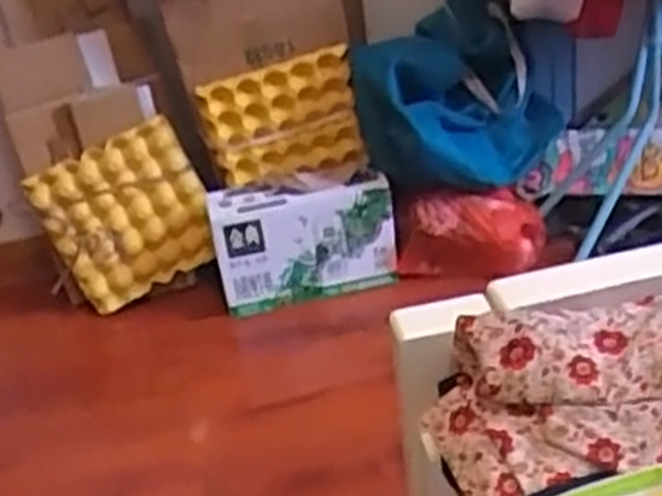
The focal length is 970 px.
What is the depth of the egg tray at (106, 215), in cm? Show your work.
Edges: (55, 252), (198, 176)
Real span ≈ 30.3 cm
Span in pixels = sqrt((198 - 55)^2 + (252 - 176)^2) = 162 px
Depth = focal length * real span / span in pixels = 970 * 30.3 / 162 = 181.4 cm
